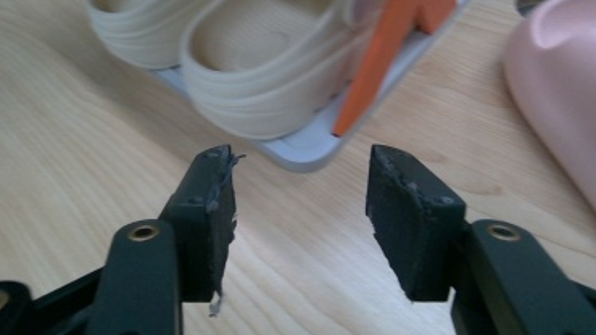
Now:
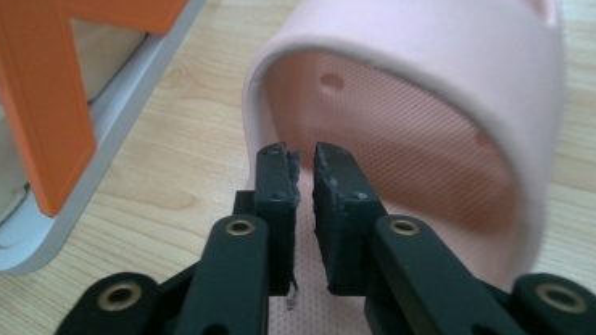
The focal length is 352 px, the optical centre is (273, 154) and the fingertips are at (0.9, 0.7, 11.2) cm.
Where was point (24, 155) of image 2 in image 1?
[357, 83]
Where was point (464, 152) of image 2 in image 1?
out of view
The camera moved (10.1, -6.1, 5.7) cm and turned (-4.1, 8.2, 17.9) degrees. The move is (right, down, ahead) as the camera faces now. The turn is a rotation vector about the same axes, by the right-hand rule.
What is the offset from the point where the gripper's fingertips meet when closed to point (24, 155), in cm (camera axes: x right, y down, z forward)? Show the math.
Same point in image 1: (357, 83)
Lens distortion: small
With the camera's turn undone = (357, 83) rotated by (4.1, -8.2, -17.9) degrees = (277, 44)
Shift in x = 277 − 24 = 253 px
Pixels from centre = 277 − 273 = 4 px
Depth = (focal length × move right − pixels from centre × move ahead) / shift = (352 × 10.1 − 4 × 5.7) / 253 = (3555.2 − 22.8) / 253 = 3532.4 / 253 = 14.0 cm
Right of the camera = (x − centre x) × depth / focal length = (24 − 273) × 14.0 / 352 = -9.9 cm
Down from the camera = (y − centre y) × depth / focal length = (155 − 154) × 14.0 / 352 = 0.0 cm
From the fingertips = (right, down, depth) − fingertips = (-9.9, 0.0, 14.0) − (0.9, 0.7, 11.2) = (-10.8, -0.7, 2.8) cm
Between the fingers? no
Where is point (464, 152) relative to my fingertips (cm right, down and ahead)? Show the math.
Same point in image 1: out of view, so can't triangulate
Depth by eye ≈ 13.6 cm
Right of the camera = (x − centre x) × depth / focal length = (464 − 273) × 13.6 / 352 = 7.4 cm
Down from the camera = (y − centre y) × depth / focal length = (152 − 154) × 13.6 / 352 = -0.1 cm
From the fingertips = (right, down, depth) − fingertips = (7.4, -0.1, 13.6) − (0.9, 0.7, 11.2) = (6.5, -0.8, 2.4) cm
Between the fingers? no
